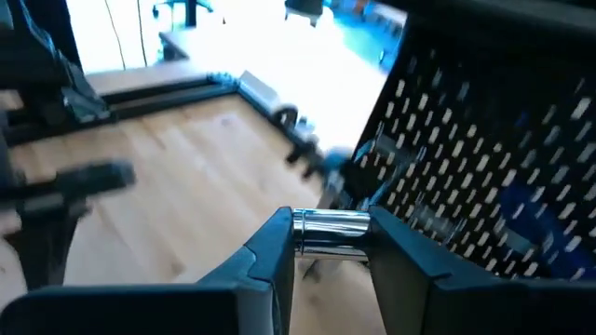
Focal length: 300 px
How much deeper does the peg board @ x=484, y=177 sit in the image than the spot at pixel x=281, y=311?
My estimate is 8.0 inches.
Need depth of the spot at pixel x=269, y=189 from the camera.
21.5 inches or so.
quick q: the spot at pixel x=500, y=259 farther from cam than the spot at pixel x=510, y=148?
yep
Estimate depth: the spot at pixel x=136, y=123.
I'd say 22.8 inches.
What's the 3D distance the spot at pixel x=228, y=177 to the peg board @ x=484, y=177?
That's roughly 15.8 inches.
